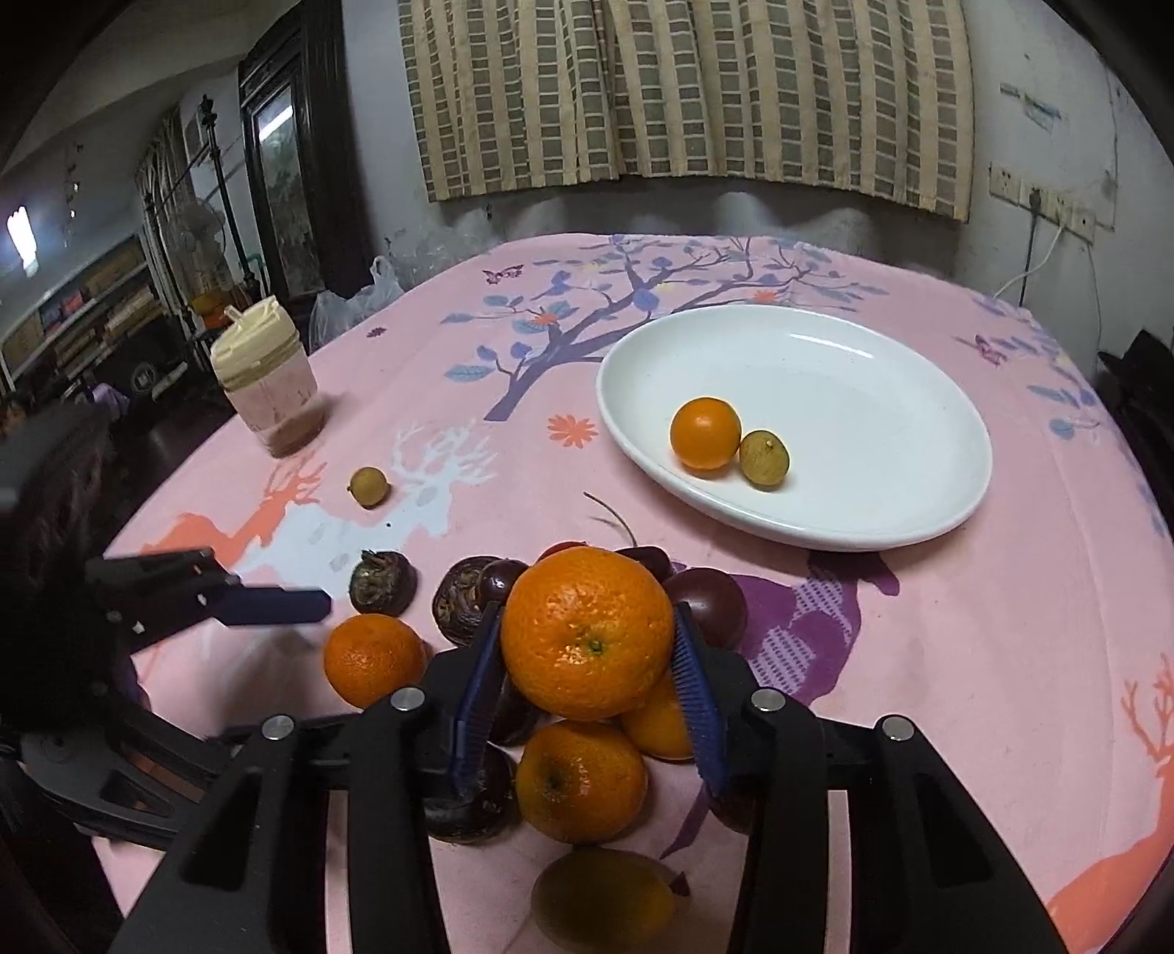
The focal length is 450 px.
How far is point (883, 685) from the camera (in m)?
0.144
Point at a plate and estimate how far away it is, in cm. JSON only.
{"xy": [880, 366], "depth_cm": 28.6}
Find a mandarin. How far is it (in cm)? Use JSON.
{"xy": [588, 632], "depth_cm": 9.8}
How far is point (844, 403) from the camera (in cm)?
27.4
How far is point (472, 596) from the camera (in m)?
0.178
